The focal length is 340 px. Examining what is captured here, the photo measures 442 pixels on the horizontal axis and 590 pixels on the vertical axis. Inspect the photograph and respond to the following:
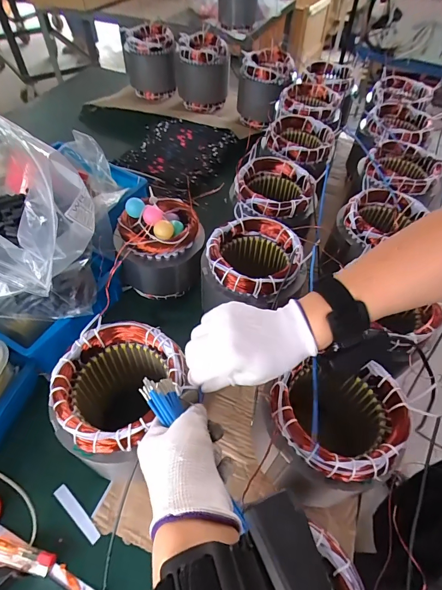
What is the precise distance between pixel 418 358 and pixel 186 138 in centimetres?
77.9

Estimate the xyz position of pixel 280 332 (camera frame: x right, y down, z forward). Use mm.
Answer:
(55, 35, 315)

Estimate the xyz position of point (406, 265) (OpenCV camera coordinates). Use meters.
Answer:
(0.159, -0.026, 0.296)

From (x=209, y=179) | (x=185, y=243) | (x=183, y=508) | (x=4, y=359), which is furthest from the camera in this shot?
(x=209, y=179)

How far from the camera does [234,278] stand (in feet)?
1.505

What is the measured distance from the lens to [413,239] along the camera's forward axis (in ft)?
0.982

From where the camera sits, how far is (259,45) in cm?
151.1

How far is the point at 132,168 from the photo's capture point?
841mm

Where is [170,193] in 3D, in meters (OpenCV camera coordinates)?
(-0.117, -0.235, 0.796)

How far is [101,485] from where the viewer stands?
1.459 ft

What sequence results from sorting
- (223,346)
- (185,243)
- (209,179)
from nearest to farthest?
(223,346), (185,243), (209,179)

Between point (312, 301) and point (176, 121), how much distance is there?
2.734 ft

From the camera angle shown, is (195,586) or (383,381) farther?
(383,381)

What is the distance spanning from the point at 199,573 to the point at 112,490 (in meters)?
0.316

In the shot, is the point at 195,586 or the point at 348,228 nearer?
the point at 195,586

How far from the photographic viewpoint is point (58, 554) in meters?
0.402

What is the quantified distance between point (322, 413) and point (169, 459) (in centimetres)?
32.0

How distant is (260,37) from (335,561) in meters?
1.792

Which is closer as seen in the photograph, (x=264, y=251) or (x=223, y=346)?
(x=223, y=346)

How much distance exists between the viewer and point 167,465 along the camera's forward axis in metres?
0.231

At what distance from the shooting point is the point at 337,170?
0.963 meters

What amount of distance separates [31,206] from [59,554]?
0.397 metres

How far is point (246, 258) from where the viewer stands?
575 millimetres
